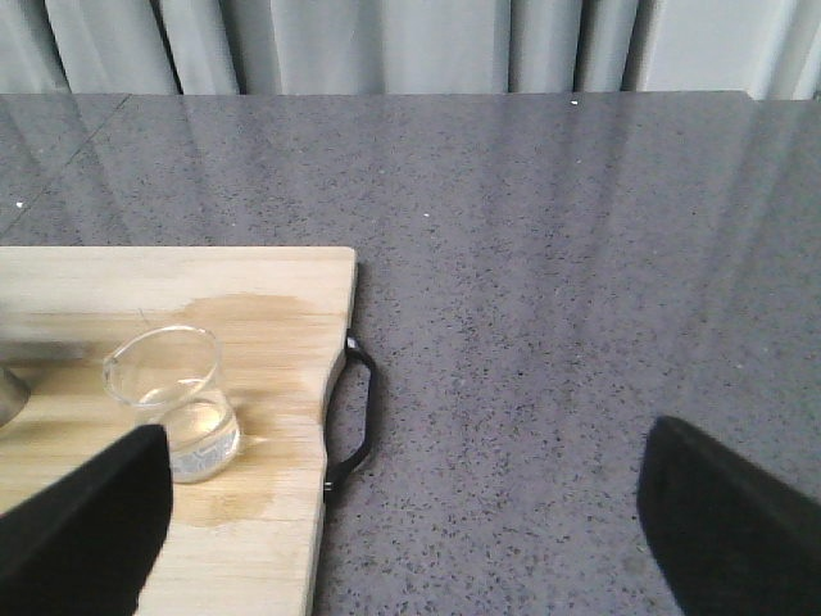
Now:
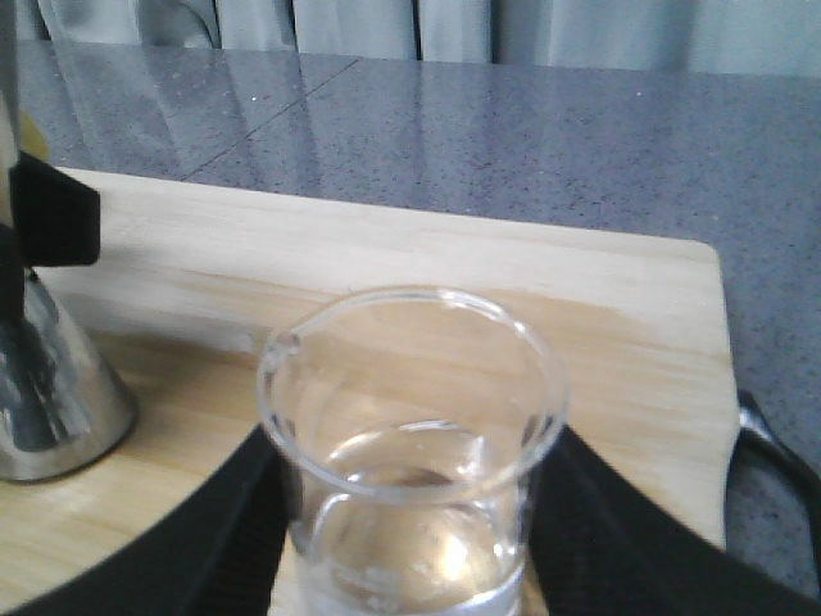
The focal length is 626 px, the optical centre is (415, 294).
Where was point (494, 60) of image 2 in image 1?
[242, 91]
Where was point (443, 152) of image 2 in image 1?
[202, 187]
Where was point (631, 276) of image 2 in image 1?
[307, 274]
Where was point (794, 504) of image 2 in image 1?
[369, 377]
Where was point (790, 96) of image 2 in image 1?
[443, 114]
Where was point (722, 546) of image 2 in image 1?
[321, 400]
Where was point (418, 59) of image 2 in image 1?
[179, 93]
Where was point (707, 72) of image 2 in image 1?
[395, 94]
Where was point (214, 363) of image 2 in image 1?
[62, 367]
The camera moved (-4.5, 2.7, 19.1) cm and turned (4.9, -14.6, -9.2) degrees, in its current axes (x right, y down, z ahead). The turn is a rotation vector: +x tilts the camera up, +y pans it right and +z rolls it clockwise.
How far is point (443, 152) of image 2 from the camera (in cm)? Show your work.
Same point in image 1: (202, 187)
Lens distortion: small
Corrected for the turn = (202, 187) rotated by (-4.9, 14.6, 9.2) degrees = (384, 227)
Disparity in y = 227 - 152 = 75 px
Pixels from centre = 227 - 294 = -67 px
Depth = (focal length · move down - pixels from centre · move ahead) / disparity = (626 · 2.7 - (-67) · 19.1) / 75 = (1690.2 - (-1279.7)) / 75 = 2969.9 / 75 = 39.6 cm
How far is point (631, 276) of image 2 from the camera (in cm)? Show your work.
Same point in image 1: (307, 274)
Lens distortion: small
Corrected for the turn = (307, 274) rotated by (-4.9, 14.6, 9.2) degrees = (467, 323)
Disparity in x = 467 - 631 = -164 px
Pixels from centre = 467 - 415 = 52 px
Depth = (focal length · move right - pixels from centre · move ahead) / disparity = (626 · (-4.5) - 52 · 19.1) / (-164) = (-2817 - 993.2) / (-164) = -3810.2 / (-164) = 23.2 cm
